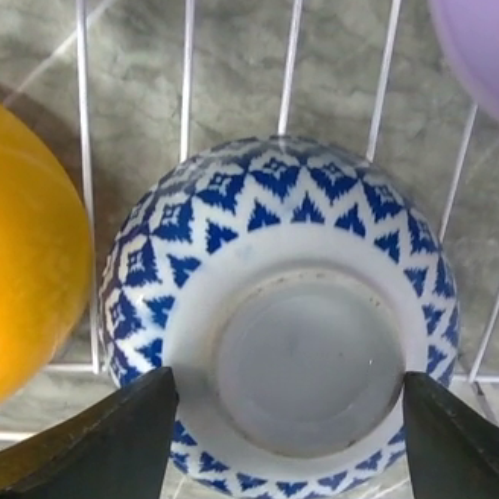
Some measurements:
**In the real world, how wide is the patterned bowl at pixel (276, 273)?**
I'd put it at 3 inches.

